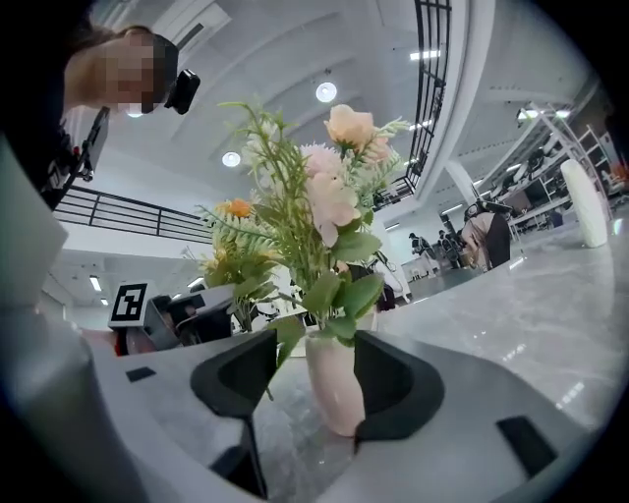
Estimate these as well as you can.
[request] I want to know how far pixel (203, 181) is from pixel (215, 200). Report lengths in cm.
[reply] 70.1 centimeters or so.
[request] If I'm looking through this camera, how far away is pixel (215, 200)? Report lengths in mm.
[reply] Roughly 3909 millimeters.
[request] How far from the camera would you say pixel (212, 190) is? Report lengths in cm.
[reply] That's 382.4 centimeters.
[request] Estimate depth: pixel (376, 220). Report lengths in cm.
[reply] About 338.1 centimeters from the camera.
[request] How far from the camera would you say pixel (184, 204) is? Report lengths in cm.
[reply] Around 300.7 centimeters.
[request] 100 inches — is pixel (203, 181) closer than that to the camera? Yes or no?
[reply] No
